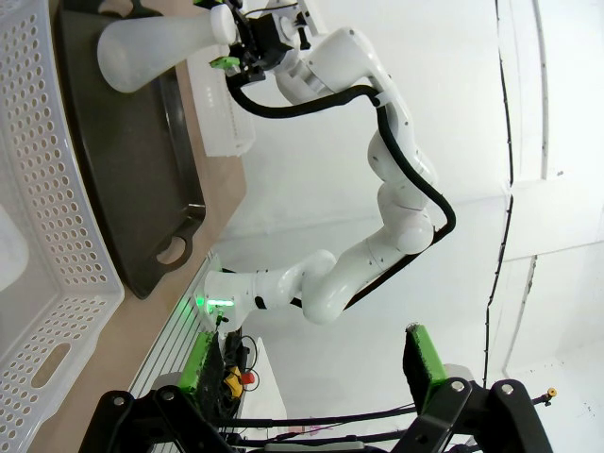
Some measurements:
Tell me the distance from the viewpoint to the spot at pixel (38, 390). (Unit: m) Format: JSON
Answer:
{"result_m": 0.17}
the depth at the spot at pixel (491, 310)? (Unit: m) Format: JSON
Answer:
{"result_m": 1.92}
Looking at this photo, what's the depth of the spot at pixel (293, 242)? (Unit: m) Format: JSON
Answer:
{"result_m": 1.83}
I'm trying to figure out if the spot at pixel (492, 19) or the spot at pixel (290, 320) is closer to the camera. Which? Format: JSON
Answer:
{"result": "spot at pixel (492, 19)"}
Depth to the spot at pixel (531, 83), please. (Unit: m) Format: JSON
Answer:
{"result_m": 1.24}
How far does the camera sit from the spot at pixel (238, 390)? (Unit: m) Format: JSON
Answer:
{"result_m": 1.00}
